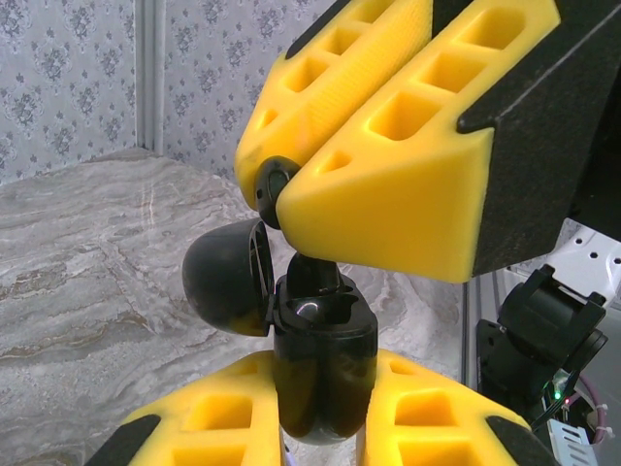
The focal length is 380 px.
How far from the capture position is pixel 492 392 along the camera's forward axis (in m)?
0.410

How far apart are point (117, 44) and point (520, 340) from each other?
0.824 metres

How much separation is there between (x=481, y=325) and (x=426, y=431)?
506 millimetres

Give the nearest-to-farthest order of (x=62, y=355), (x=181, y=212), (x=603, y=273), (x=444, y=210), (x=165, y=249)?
(x=444, y=210) < (x=603, y=273) < (x=62, y=355) < (x=165, y=249) < (x=181, y=212)

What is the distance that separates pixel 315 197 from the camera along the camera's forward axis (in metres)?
0.062

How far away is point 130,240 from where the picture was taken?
1.751 ft

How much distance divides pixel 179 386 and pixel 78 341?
11.5 cm

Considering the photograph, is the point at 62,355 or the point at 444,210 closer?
the point at 444,210

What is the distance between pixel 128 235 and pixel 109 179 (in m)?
0.192

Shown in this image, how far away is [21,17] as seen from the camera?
55.3 cm

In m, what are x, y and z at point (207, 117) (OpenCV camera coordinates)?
(-0.221, -0.251, 0.829)

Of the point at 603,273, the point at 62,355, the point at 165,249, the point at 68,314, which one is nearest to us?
the point at 603,273

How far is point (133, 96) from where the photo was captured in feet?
2.672

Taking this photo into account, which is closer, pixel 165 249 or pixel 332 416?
pixel 332 416

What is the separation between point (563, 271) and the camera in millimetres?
346

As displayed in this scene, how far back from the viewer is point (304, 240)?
6.8 centimetres

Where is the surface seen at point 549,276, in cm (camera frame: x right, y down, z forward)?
(22.4, 4.0, 35.0)

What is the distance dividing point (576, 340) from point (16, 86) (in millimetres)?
793

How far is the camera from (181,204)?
65.3cm

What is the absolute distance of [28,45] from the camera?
57.5 centimetres

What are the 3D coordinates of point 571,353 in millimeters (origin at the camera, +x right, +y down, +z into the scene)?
(238, 109, 340)

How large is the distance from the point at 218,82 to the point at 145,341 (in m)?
0.580

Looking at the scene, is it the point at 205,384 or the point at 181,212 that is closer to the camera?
the point at 205,384
